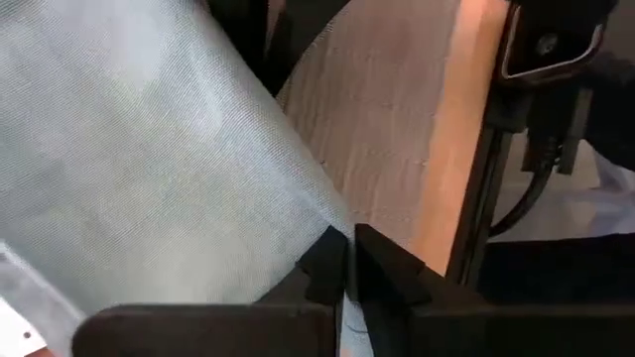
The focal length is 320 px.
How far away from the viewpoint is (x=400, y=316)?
0.208ft

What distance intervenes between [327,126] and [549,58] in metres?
0.102

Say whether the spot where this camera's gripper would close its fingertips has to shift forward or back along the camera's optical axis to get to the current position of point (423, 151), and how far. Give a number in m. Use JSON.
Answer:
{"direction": "forward", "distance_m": 0.049}

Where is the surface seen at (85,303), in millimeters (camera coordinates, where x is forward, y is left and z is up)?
(127, 94, -49)

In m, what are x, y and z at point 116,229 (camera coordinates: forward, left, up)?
(0.127, 0.081, -0.019)

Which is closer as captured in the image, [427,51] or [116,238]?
[116,238]

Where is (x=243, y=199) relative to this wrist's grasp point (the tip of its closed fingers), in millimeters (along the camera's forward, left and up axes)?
(14, 39, 12)

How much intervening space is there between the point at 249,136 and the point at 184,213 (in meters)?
0.042

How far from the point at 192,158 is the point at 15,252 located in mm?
75

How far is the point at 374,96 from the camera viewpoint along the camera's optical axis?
0.152 m

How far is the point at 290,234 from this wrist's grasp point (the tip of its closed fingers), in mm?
24

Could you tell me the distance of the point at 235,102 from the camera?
116 mm

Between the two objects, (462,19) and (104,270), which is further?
(462,19)

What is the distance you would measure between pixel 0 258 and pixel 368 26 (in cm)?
18.0

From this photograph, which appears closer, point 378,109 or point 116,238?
point 116,238

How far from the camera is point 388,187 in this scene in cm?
15.7

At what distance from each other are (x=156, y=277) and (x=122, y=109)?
0.067 m

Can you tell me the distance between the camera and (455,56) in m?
0.157

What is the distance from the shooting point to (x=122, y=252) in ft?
0.419

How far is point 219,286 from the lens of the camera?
0.414 ft

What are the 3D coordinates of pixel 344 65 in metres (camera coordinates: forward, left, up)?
(0.149, -0.011, 0.054)

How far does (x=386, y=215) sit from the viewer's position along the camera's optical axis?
0.519ft

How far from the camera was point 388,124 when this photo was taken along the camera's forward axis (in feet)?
0.507

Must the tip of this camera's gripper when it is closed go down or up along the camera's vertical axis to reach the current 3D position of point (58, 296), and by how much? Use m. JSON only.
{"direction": "down", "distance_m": 0.026}

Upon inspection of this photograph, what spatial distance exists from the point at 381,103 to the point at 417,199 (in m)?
0.051
